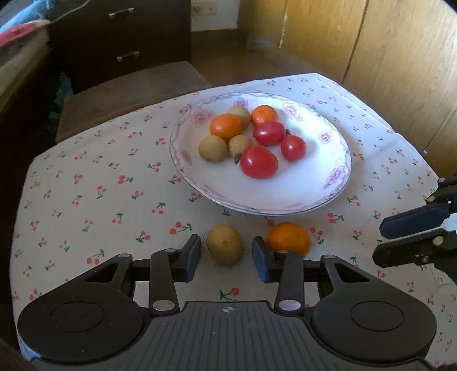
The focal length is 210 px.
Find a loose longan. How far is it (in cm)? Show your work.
Location: (225, 243)
Opposite edges: (217, 225), (234, 264)
Apparent span = √((234 − 217)² + (264 − 225)²) = 43 px
Real span ≈ 3.2 cm
Distance = focal length × real span ÷ apparent span = 210 × 3.2 ÷ 43 = 15.6 cm
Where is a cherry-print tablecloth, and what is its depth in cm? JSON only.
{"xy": [94, 197], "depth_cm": 19.1}
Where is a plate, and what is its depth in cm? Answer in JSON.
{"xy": [197, 183], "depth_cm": 17.6}
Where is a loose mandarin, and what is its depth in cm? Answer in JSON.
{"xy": [289, 238], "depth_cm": 14.7}
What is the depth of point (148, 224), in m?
0.177
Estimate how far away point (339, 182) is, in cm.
17.4
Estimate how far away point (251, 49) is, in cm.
109.4
